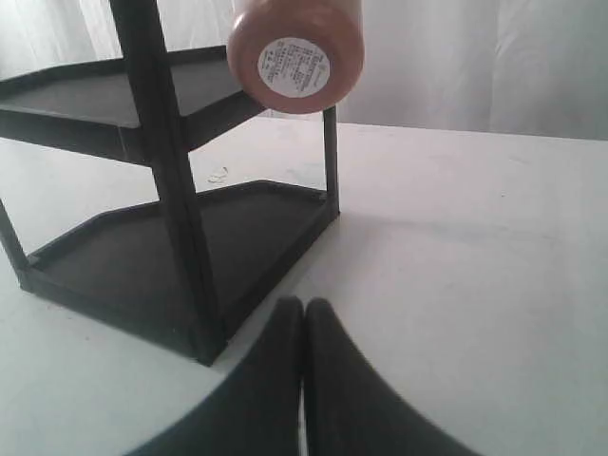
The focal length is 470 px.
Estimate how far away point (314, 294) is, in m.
0.408
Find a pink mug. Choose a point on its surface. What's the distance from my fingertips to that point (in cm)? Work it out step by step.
Where the fingertips would meet: at (300, 333), depth: about 12.0 cm
Pink mug: at (295, 53), depth: about 28.1 cm
Ahead = object depth - fingertip depth = 28.1 - 12.0 = 16.1 cm
Right of the fingertips: about -0.4 cm
Down from the fingertips: about -12.5 cm
Distance = sqrt(ahead^2 + right^2 + down^2) = sqrt(16.1^2 + (-0.4)^2 + (-12.5)^2) = 20.4 cm
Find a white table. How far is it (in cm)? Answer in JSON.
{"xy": [476, 247], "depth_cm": 45.4}
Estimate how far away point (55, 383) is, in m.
0.341
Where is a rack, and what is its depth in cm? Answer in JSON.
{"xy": [161, 190], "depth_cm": 28.0}
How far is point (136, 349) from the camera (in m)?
0.366
